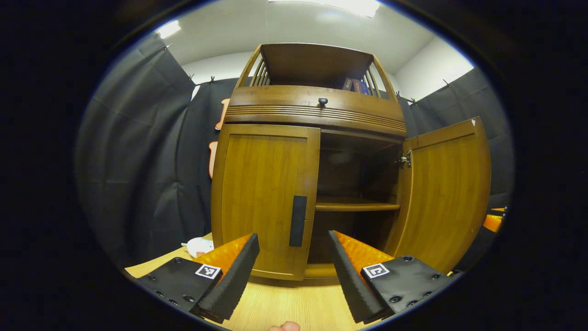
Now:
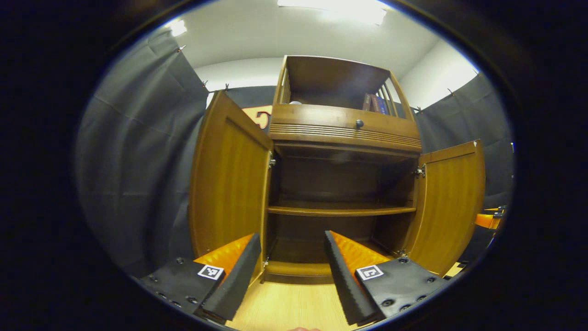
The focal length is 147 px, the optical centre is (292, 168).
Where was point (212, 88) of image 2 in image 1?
[199, 81]
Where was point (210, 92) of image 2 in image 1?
[196, 85]
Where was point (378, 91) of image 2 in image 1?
[363, 77]
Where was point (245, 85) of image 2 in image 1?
[230, 77]
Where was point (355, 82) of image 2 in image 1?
[336, 66]
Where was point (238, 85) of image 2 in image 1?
[223, 77]
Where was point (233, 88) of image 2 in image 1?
[218, 80]
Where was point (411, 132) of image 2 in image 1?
[394, 114]
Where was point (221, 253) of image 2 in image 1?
on the gripper
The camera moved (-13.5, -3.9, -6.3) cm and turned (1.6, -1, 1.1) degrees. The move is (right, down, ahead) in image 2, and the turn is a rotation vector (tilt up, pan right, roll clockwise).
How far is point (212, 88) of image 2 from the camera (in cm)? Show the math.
Same point in image 1: (199, 81)
Lens distortion: too large to triangulate
Estimated depth ~ 113.3 cm
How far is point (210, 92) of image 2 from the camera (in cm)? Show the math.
Same point in image 1: (196, 85)
Lens distortion: too large to triangulate
Estimated depth ~ 108.6 cm
